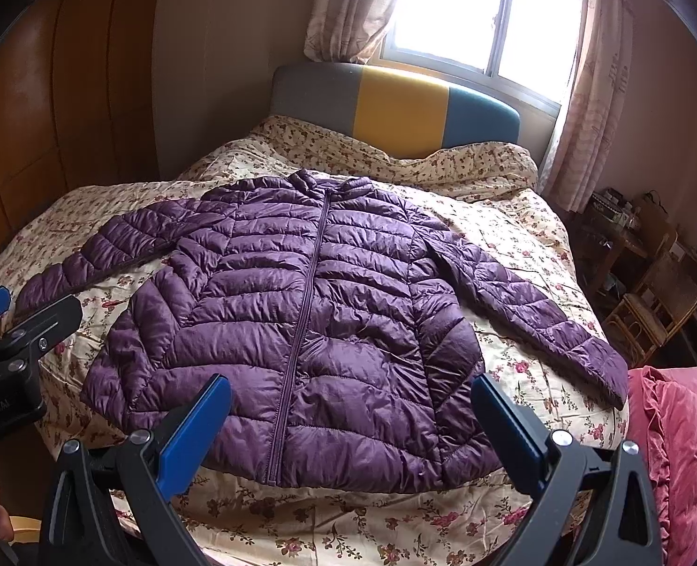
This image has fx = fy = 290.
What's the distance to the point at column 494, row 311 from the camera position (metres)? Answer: 0.406
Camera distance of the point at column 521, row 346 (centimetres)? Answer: 38.0
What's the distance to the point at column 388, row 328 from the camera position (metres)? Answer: 0.341
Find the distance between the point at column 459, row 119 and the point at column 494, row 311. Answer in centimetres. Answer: 102.7
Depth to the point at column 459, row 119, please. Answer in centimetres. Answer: 104.4
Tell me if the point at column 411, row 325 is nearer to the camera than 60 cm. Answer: yes
